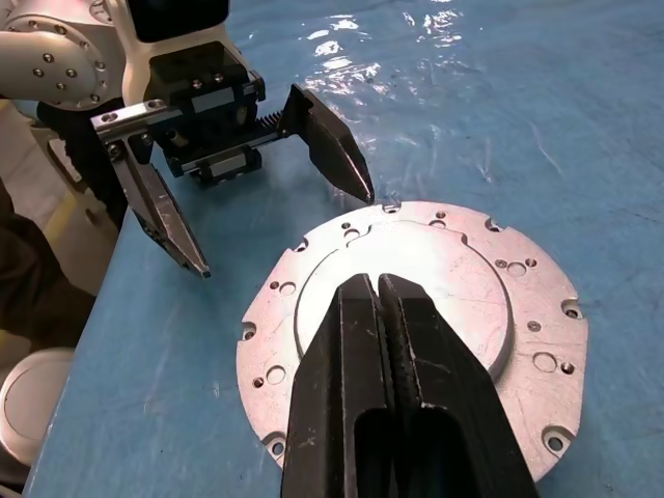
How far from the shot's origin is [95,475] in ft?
0.471

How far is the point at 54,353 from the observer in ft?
1.024

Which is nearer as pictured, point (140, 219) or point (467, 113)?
point (140, 219)

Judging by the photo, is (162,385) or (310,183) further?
(310,183)

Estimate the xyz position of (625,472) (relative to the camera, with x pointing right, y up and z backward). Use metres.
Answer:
(0.085, -0.063, -0.116)

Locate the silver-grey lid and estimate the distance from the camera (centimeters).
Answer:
(457, 294), 11.3 centimeters

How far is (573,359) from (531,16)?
0.326 metres

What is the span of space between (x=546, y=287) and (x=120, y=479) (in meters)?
0.152

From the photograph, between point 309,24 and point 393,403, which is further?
point 309,24

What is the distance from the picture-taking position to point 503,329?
104 millimetres

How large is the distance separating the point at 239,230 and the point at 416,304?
15.2 centimetres

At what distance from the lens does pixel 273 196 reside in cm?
22.7

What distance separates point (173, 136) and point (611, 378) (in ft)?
0.660

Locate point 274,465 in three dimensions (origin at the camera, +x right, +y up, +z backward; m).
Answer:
(-0.018, -0.070, -0.135)

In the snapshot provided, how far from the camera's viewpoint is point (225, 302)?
0.603 feet

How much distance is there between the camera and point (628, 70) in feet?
0.813

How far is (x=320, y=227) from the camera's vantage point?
0.143 metres

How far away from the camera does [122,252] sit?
0.219m
